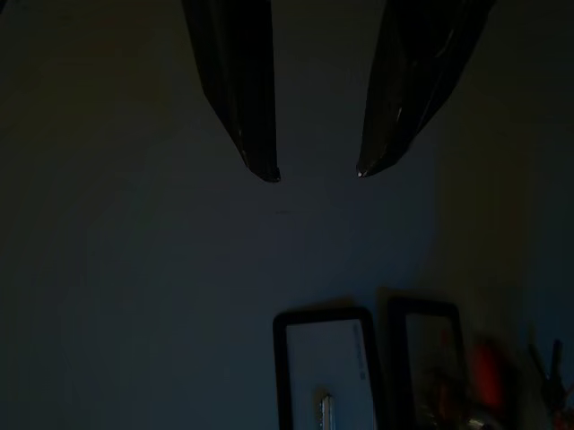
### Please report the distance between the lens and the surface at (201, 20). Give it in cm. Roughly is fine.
It's about 6 centimeters away.

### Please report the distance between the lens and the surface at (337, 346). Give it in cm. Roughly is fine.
It's about 22 centimeters away.

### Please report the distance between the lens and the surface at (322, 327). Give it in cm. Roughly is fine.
It's about 23 centimeters away.

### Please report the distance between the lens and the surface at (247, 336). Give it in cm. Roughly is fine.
It's about 22 centimeters away.

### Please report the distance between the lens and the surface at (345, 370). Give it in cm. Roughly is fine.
It's about 22 centimeters away.

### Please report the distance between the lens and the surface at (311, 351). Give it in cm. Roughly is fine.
It's about 22 centimeters away.

